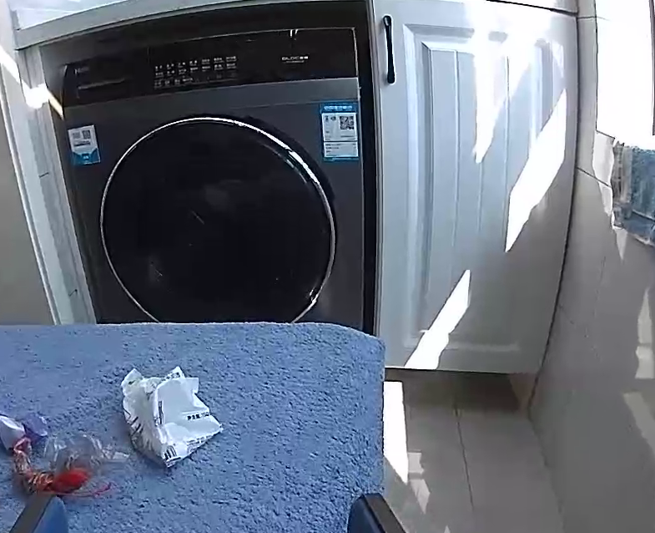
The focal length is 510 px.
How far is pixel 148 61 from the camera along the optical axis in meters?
0.891

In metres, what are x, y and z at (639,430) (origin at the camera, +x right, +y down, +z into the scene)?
(0.498, 0.213, 0.660)

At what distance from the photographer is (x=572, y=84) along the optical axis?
0.886m

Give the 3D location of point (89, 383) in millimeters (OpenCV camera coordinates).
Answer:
(-248, 118, 486)

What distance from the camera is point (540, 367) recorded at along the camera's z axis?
113.1 cm

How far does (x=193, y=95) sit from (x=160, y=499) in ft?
2.474

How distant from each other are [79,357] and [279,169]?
0.528m

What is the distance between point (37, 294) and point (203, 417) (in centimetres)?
80.0

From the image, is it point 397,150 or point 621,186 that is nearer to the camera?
point 621,186

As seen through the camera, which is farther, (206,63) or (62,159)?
(62,159)

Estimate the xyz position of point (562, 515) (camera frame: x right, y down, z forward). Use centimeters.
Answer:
(50.5, 45.8, 87.8)

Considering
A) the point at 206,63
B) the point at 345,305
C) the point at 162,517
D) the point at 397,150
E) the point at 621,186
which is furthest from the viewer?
the point at 345,305

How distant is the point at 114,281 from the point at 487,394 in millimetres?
951

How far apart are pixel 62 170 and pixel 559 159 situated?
1.030 metres

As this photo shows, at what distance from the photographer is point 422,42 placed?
0.882 m

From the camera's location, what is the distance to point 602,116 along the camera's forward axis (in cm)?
83.0

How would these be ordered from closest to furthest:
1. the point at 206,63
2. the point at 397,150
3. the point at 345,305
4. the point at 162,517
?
the point at 162,517 → the point at 206,63 → the point at 397,150 → the point at 345,305

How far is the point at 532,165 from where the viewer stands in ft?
3.140

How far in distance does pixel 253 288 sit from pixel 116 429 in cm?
61.9

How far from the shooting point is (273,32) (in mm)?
870

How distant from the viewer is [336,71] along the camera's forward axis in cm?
89.0

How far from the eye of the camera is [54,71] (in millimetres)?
928

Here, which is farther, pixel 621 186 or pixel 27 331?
pixel 621 186
